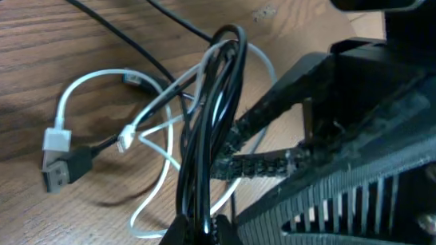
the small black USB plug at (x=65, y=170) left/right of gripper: left
